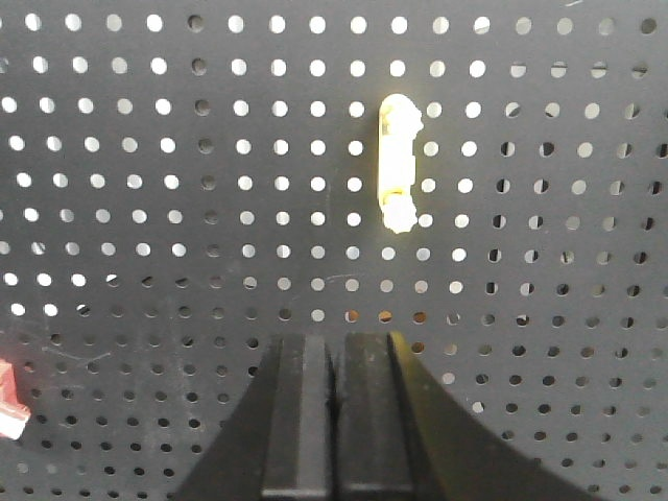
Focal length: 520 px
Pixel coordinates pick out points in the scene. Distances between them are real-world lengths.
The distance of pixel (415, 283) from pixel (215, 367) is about 11 centimetres.
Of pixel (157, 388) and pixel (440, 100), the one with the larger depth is pixel (157, 388).
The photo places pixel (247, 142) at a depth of 22 centimetres.
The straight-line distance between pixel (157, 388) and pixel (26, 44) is 17 centimetres.
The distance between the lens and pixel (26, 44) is 21 centimetres.
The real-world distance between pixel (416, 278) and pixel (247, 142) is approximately 10 centimetres.
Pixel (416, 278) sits 24 centimetres from the camera.
